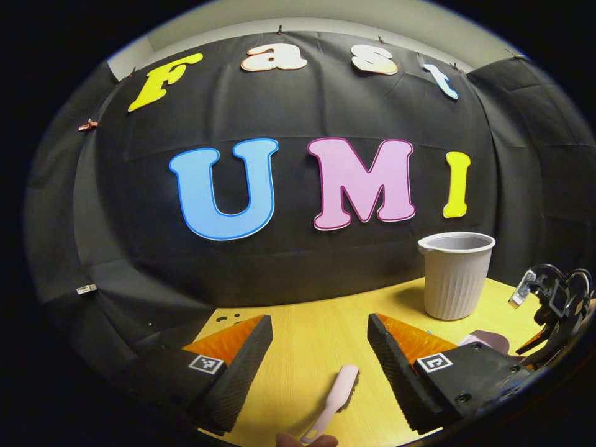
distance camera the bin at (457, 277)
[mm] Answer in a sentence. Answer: The camera is separated from the bin at (457, 277) by 365 mm.
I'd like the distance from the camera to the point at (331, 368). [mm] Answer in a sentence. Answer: The z-distance from the camera to the point at (331, 368) is 354 mm.
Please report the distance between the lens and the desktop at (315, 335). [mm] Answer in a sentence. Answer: From the viewpoint of this photo, the desktop at (315, 335) is 506 mm away.
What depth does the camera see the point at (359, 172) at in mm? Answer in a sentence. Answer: From where the picture was taken, the point at (359, 172) is about 574 mm away.
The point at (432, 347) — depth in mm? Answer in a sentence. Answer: The range from the camera to the point at (432, 347) is 71 mm.
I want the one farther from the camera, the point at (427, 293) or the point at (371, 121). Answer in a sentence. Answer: Ranking the point at (427, 293) and the point at (371, 121) by depth, the farther comes out as the point at (371, 121).
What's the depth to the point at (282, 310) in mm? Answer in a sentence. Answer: The z-distance from the camera to the point at (282, 310) is 677 mm.
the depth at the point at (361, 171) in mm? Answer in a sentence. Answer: The point at (361, 171) lies at roughly 573 mm from the camera.
